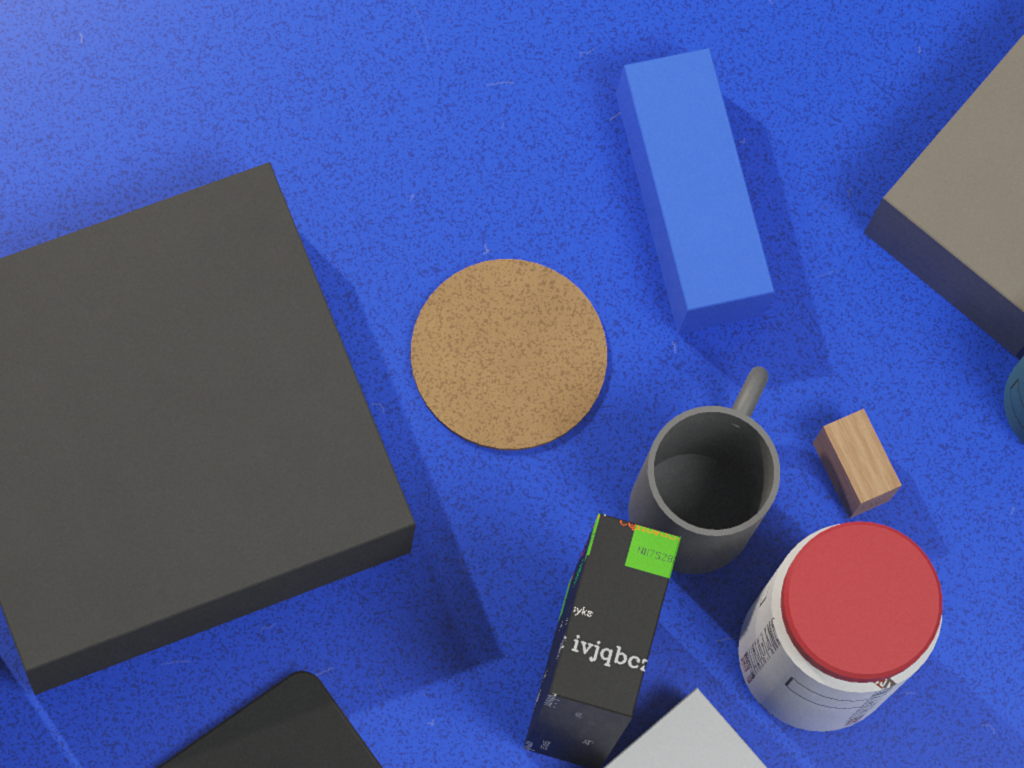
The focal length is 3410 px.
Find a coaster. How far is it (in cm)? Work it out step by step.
Pixel: (508, 354)
Endpoints: (411, 355), (606, 355)
Apparent size = 606 - 411 = 195 px
Real size ~ 10.1 cm
Depth = focal length * real size / apparent size = 3410 * 10.1 / 195 = 176.6 cm
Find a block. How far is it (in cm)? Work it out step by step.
Pixel: (694, 191)
Endpoints: (660, 58), (728, 322)
Apparent size = sqrt((728 - 660)**2 + (322 - 58)**2) = 273 px
Real size ~ 14.2 cm
Depth = focal length * real size / apparent size = 3410 * 14.2 / 273 = 177.4 cm
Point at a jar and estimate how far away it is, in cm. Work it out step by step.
Pixel: (840, 626)
Endpoints: (778, 569), (902, 682)
Apparent size = sqrt((902 - 778)**2 + (682 - 569)**2) = 168 px
Real size ~ 7.9 cm
Depth = focal length * real size / apparent size = 3410 * 7.9 / 168 = 160.4 cm
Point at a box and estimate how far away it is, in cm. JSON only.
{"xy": [602, 642], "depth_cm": 156.2}
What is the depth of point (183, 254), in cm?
170.0
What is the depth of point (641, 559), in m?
1.574
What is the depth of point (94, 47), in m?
1.797
